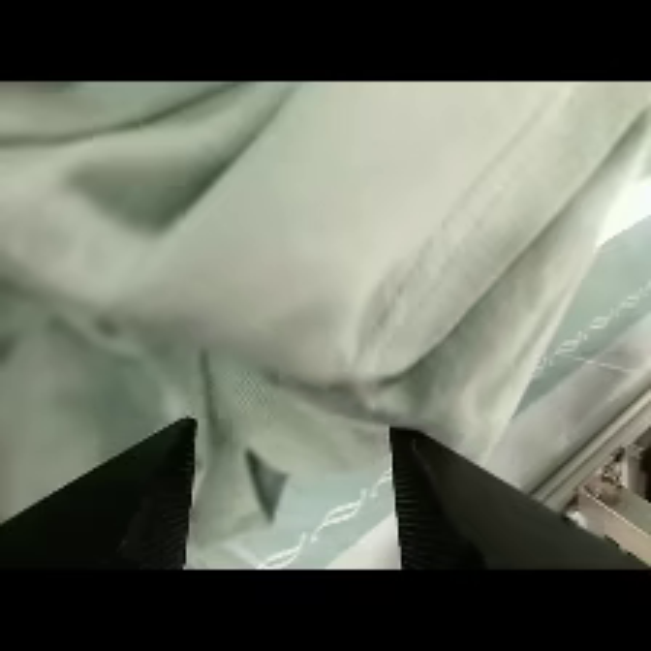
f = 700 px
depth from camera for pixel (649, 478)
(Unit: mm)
approximately 472 millimetres

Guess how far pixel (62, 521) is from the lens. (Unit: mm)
approximately 79 millimetres

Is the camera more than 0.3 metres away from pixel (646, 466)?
yes

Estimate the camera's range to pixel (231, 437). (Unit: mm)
approximately 256 millimetres

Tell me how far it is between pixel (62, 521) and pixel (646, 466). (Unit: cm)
approximately 47.2 centimetres

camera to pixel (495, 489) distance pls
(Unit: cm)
approximately 9.2 centimetres

